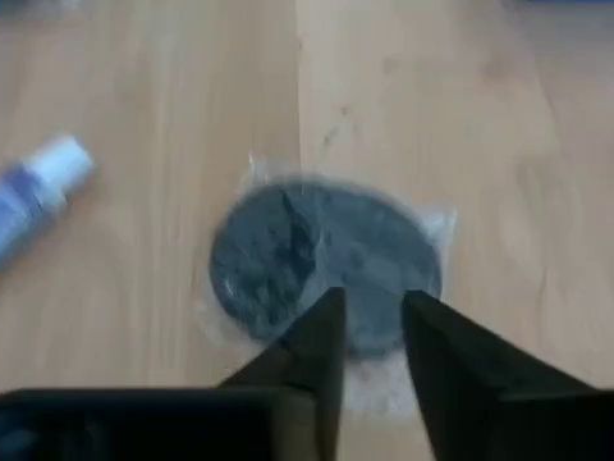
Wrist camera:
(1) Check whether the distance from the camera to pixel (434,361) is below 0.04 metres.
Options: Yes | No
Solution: No
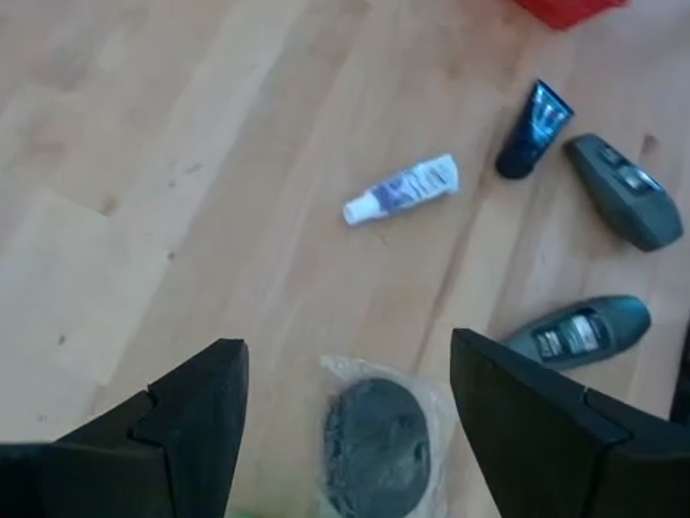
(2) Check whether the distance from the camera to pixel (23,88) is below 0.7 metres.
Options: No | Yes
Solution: Yes
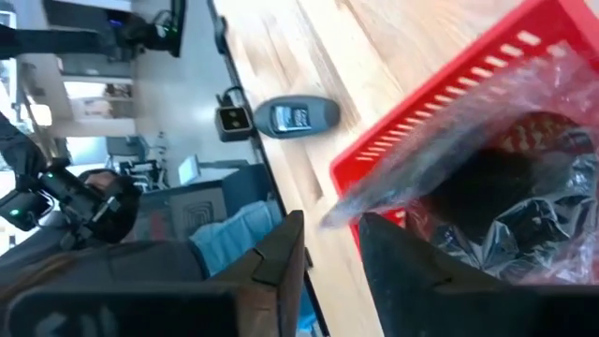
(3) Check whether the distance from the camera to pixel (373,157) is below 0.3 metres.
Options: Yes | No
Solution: Yes
